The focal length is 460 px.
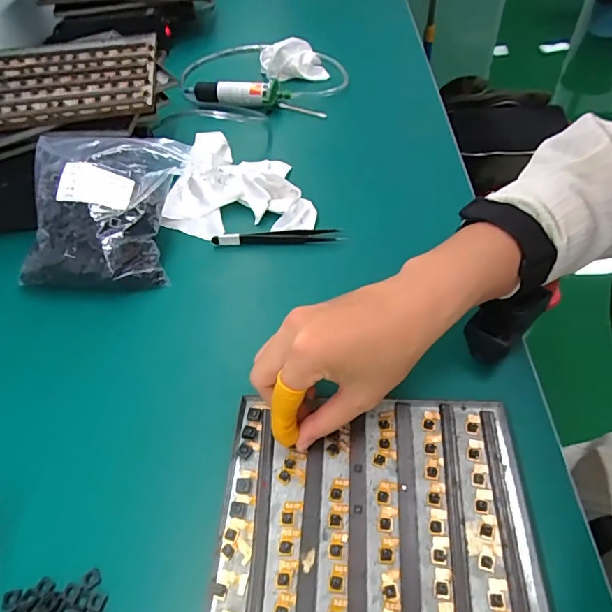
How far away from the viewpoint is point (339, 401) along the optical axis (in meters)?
0.283

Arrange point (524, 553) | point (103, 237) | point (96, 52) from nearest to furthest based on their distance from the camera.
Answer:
point (524, 553) → point (103, 237) → point (96, 52)

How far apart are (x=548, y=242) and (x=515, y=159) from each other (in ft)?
2.392

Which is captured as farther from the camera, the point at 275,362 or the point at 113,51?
the point at 113,51

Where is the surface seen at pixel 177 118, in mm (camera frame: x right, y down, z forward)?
(-153, -222, 549)

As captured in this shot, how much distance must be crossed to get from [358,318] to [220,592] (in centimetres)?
17.2

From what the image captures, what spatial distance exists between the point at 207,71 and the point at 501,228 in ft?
1.940

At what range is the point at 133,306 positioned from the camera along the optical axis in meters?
0.415

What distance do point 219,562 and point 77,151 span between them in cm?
37.5

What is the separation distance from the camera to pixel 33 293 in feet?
1.374

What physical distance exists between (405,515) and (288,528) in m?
0.071

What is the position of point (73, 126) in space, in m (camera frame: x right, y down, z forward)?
(-0.223, -0.173, 0.445)

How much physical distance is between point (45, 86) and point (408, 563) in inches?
21.66

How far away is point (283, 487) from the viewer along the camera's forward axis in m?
0.294

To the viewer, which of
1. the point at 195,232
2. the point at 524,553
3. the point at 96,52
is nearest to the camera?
the point at 524,553

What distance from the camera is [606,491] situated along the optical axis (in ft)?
1.089

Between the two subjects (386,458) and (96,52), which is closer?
(386,458)

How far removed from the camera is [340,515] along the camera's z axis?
280 mm

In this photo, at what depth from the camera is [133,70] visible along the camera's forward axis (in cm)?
50.6

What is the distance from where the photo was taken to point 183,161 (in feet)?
1.517

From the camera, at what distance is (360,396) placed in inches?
10.89

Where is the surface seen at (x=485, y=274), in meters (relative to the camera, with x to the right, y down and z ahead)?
(0.112, -0.019, 0.290)
